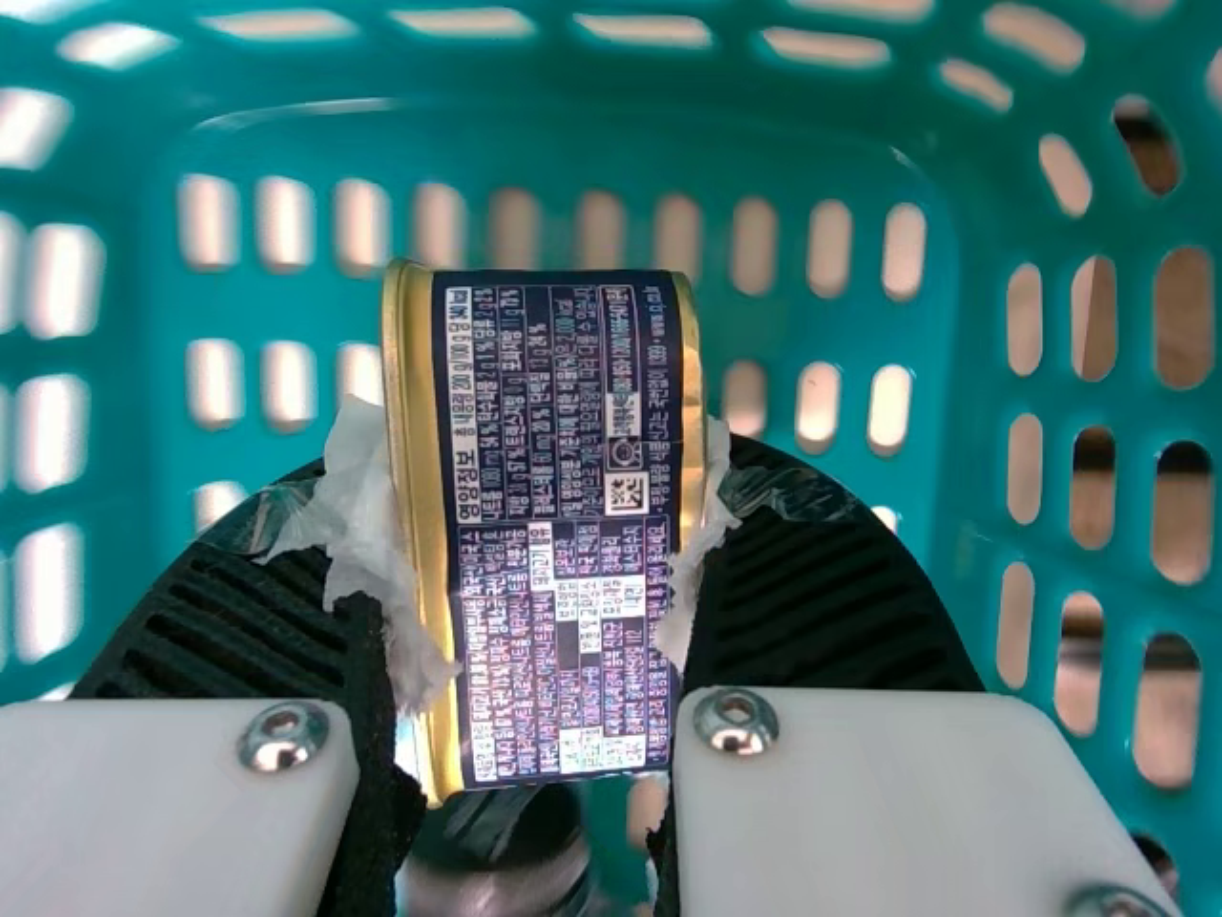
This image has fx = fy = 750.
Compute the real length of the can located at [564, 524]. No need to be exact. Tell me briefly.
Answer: 80 mm.
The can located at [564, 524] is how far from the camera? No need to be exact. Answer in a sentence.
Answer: It's roughly 111 mm from the lens.
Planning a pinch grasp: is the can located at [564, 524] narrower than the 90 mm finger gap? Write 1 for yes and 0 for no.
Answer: 1
